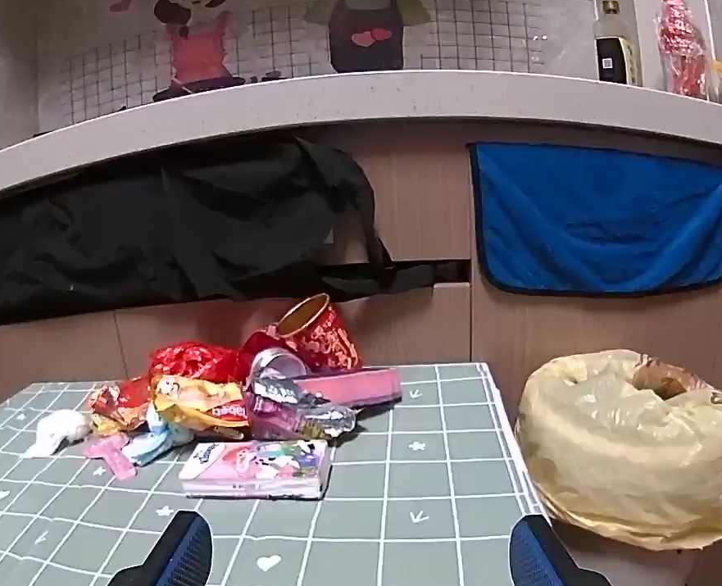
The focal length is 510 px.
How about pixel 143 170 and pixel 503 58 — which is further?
pixel 503 58

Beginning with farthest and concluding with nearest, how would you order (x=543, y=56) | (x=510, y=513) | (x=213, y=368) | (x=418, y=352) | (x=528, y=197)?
(x=543, y=56) → (x=418, y=352) → (x=528, y=197) → (x=213, y=368) → (x=510, y=513)

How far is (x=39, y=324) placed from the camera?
0.600 metres

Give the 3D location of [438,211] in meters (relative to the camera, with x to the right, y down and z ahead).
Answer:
(0.085, -0.092, 0.553)

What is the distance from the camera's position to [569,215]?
1.757 ft

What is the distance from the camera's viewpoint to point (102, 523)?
0.320 metres

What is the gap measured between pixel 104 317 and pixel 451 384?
44.1cm

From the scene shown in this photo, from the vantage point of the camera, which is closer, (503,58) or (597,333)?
(597,333)

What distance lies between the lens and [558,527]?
40.8cm

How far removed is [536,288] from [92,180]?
1.784 ft

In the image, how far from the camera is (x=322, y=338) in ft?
1.644

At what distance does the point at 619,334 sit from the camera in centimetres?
57.4

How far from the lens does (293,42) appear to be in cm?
103.7

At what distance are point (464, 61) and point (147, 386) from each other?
939mm

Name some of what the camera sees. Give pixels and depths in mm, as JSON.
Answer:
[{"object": "black bag", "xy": [161, 233], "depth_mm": 547}, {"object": "white wad", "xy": [59, 429], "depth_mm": 439}, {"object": "yellow bag", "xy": [628, 446], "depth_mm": 372}, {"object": "red paper cup", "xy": [321, 335], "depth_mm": 498}, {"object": "pink box", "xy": [358, 388], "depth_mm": 456}, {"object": "blue towel", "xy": [604, 216], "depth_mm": 534}]

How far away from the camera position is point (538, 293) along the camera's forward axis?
22.05 inches

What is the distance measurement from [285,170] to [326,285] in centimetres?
13.4

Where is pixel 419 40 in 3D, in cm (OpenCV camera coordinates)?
(12.7, -57.2, 102.8)
